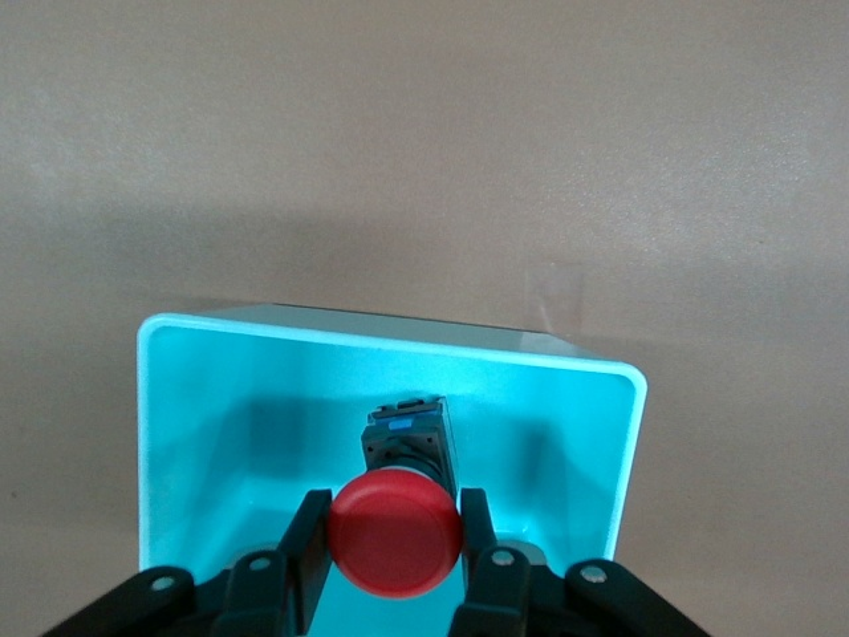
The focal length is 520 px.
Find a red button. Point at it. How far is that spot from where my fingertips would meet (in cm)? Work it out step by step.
Where the fingertips would meet: at (396, 518), depth ≈ 16.4 cm
Red button: at (393, 527), depth ≈ 15.0 cm
Forward = object depth - fingertip depth = 15.0 - 16.4 = -1.4 cm
Right of the fingertips ≈ 0.0 cm
Down from the fingertips ≈ -0.3 cm
Distance = √(forward² + right² + down²) = √((-1.4)² + 0.0² + (-0.3)²) = 1.4 cm
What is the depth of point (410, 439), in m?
0.19
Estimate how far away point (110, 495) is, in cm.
23.5
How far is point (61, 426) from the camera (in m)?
0.23
